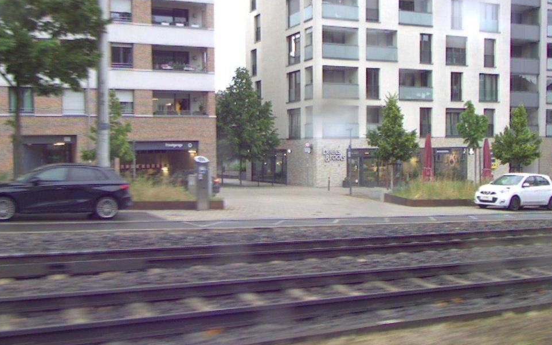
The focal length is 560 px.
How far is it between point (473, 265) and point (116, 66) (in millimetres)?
31264

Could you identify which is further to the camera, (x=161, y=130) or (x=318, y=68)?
(x=318, y=68)

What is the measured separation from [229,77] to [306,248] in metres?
34.0

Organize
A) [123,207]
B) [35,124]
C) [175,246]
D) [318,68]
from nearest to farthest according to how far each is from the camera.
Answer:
[175,246], [123,207], [35,124], [318,68]

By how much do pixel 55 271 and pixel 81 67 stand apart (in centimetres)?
1090

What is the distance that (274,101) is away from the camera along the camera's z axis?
158 ft

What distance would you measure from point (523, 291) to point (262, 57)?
44941 millimetres

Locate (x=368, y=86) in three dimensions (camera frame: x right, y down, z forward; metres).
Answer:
(7.17, -6.44, 45.03)

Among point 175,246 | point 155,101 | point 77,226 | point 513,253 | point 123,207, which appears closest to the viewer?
point 175,246

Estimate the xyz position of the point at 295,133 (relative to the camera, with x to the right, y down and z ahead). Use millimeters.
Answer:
(1500, -2988, 45635)

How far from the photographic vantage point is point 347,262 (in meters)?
8.38

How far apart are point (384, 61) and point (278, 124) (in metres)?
9.82

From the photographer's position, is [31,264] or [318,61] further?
[318,61]

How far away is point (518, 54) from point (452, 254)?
50217 millimetres

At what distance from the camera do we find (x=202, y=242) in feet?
34.8

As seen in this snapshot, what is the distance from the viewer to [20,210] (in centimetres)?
1392

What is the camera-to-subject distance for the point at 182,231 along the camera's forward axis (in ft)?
39.1

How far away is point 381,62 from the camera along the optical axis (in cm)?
4509

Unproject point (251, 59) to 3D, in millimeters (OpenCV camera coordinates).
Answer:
(-2333, -10163, 52811)

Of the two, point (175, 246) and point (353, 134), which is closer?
point (175, 246)

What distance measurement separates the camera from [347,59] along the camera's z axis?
43.7 m

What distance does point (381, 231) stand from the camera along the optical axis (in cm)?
1322

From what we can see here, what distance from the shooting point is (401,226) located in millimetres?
14390
